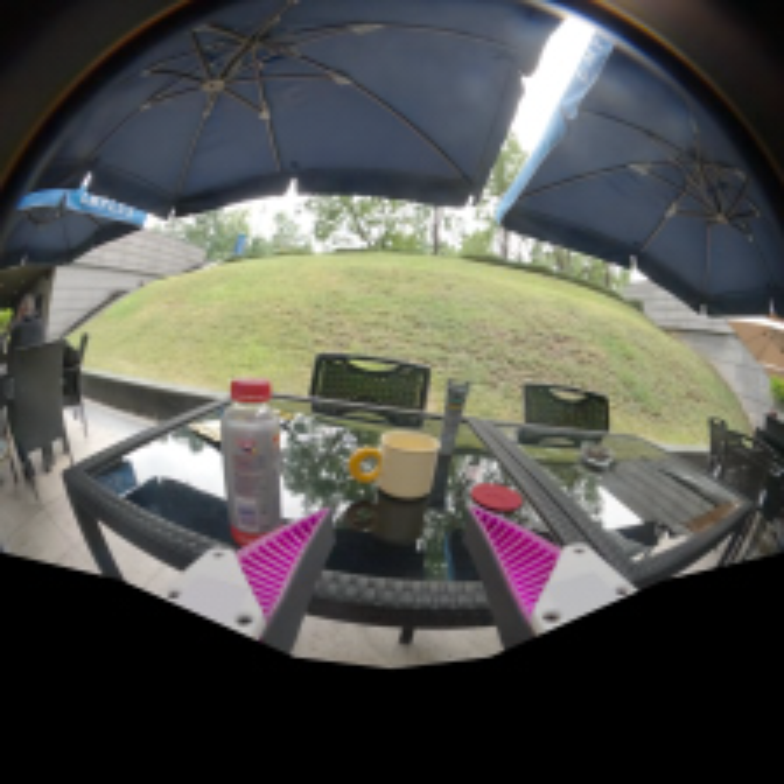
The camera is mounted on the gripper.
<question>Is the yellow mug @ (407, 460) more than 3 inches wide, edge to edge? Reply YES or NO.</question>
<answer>YES</answer>
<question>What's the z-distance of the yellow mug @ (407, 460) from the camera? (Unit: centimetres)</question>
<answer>About 41.9 centimetres</answer>
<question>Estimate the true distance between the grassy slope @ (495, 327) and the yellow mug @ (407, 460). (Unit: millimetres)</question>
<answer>About 3924 millimetres</answer>
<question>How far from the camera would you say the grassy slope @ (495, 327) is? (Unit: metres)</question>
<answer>About 3.962 metres</answer>
